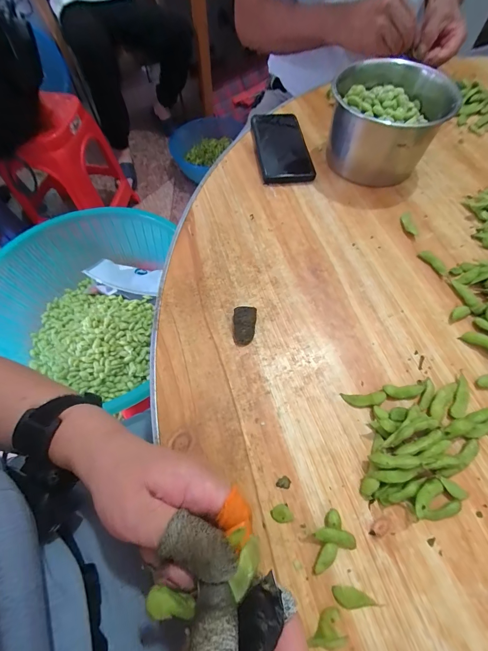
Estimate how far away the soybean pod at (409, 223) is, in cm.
37.9
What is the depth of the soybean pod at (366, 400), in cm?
27.9
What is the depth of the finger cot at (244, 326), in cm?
30.9
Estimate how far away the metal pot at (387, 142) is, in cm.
40.6
